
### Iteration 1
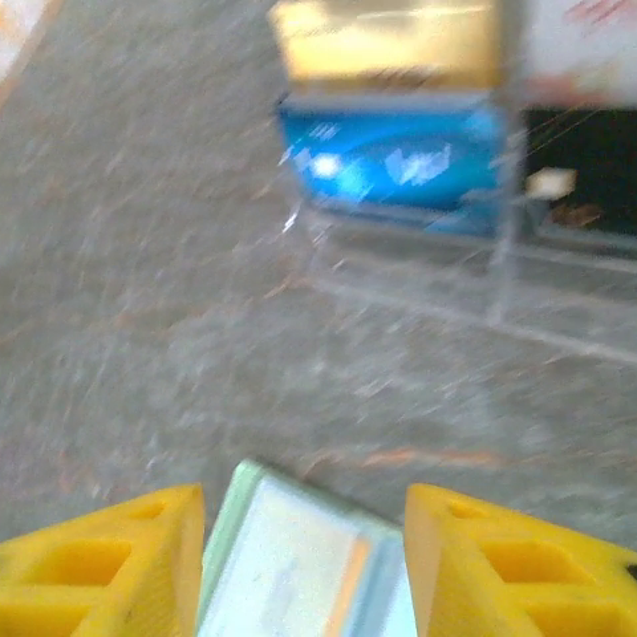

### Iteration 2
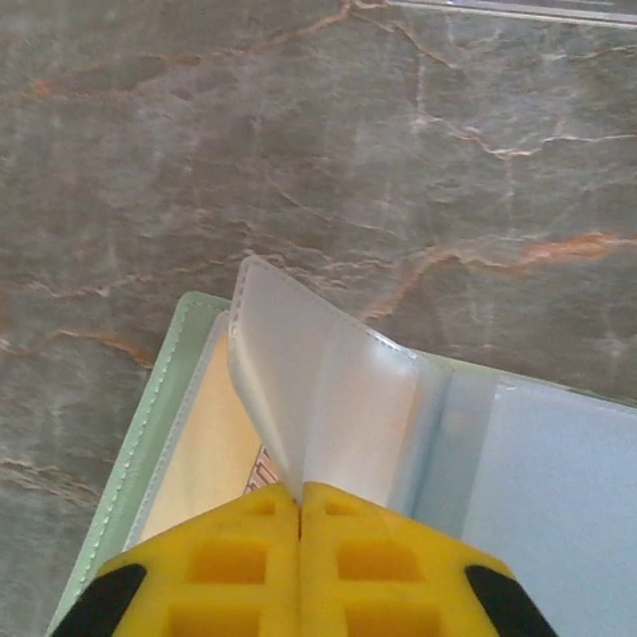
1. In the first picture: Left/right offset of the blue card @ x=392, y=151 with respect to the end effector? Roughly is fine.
Right: 33 millimeters

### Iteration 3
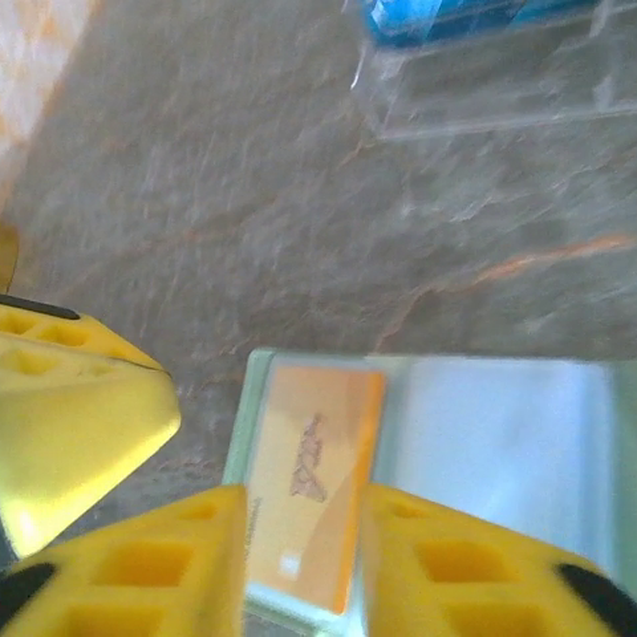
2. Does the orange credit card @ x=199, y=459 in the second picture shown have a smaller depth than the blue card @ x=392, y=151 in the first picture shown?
Yes
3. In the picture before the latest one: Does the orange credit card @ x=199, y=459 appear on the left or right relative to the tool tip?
Left
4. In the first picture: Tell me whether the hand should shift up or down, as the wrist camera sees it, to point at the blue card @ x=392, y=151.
Up
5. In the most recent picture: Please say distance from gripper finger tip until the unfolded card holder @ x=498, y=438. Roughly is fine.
97 millimeters
